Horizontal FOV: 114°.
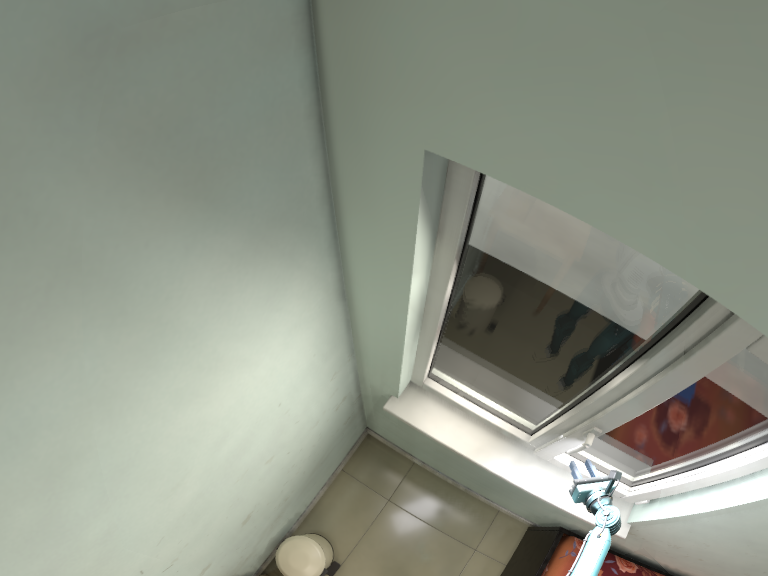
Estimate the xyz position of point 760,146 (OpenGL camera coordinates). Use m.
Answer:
(0.353, 0.133, -0.219)

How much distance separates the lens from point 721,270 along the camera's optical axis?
33.2cm

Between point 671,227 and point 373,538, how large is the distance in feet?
7.14

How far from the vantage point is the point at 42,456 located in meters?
0.33

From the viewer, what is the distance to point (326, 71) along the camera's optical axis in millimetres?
480

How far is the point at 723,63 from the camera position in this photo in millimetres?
199

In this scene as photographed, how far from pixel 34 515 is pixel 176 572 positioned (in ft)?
2.34

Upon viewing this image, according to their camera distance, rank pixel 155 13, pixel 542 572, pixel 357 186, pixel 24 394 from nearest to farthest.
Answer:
1. pixel 155 13
2. pixel 24 394
3. pixel 357 186
4. pixel 542 572

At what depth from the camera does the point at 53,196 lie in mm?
255

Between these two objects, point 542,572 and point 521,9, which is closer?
point 521,9

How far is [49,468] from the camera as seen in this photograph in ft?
1.12

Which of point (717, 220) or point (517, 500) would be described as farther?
point (517, 500)

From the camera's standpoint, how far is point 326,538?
1873 mm

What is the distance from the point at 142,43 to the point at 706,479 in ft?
4.63

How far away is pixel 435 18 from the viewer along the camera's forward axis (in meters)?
0.34

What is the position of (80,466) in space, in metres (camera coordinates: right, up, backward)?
(-0.443, -0.261, -0.396)

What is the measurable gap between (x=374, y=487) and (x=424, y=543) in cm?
45.2

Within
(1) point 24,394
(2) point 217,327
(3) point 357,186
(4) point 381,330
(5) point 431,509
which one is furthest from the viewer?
(5) point 431,509

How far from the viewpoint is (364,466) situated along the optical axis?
2.12m

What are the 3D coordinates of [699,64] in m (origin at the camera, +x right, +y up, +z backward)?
(0.277, 0.196, -0.216)

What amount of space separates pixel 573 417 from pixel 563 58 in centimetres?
92.2

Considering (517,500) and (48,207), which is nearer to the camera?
(48,207)

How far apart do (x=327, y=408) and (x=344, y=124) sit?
1028mm
